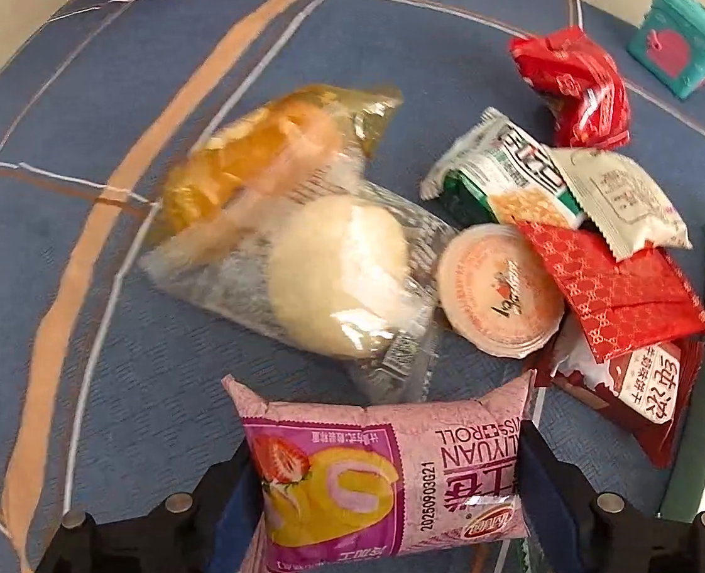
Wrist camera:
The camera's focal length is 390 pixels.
> From this vantage point, how far off is the orange bun at (261, 158) (inches)? No need to be exact.
5 inches from the camera.
> Report the depth value at the red wrapper at (574, 84). Report lengths in inches. No need to be exact.
I'd estimate 6 inches.
> How far is the jelly cup at (497, 293) from where the picture was taken (inches)? No need to be exact.
I'd estimate 5 inches.
> Tell me the distance from the viewpoint to the pink Swiss roll packet at (387, 485). Report lengths in inches. No need to be exact.
It's about 3 inches away.
> I want to know how far the white bun at (338, 277) is from the camera. Report lengths in inches. No need to be exact.
5 inches, roughly.
